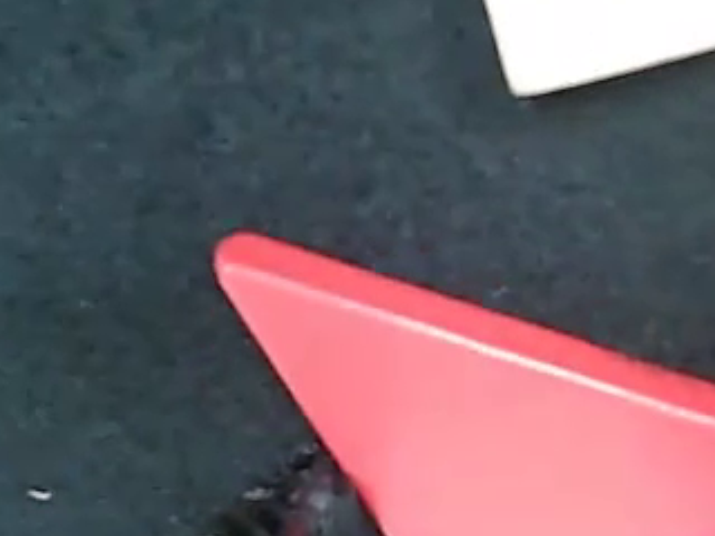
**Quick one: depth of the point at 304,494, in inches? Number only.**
4.5

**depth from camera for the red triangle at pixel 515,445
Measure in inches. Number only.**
4.5

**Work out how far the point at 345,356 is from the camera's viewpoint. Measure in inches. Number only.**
4.6

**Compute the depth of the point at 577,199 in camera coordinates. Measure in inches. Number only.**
4.3

